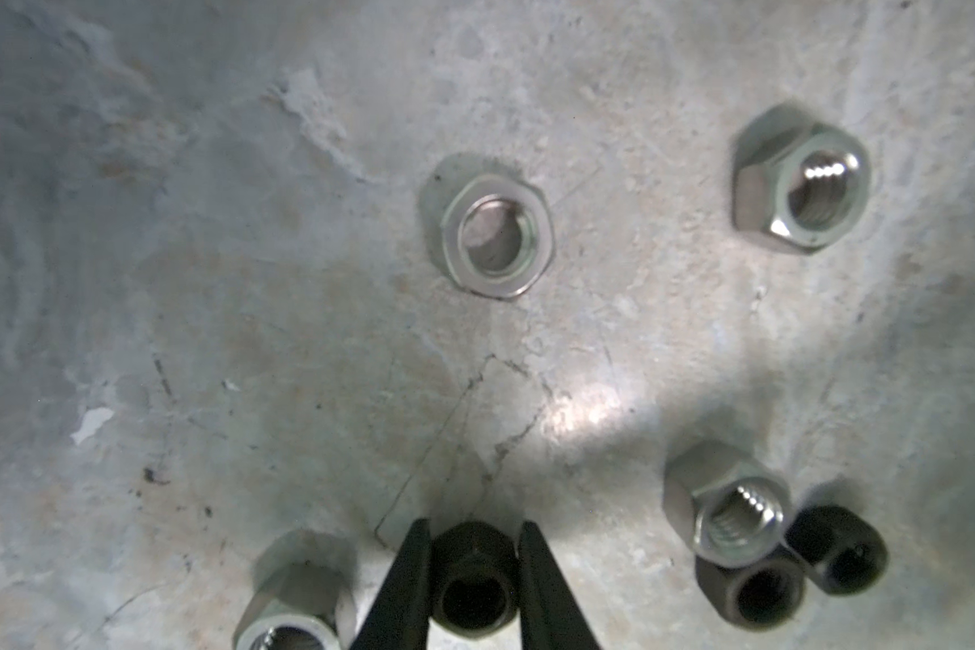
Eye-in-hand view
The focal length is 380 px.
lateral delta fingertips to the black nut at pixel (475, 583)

Right by 0.002 m

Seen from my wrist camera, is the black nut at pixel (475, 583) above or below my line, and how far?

Down by 0.006 m

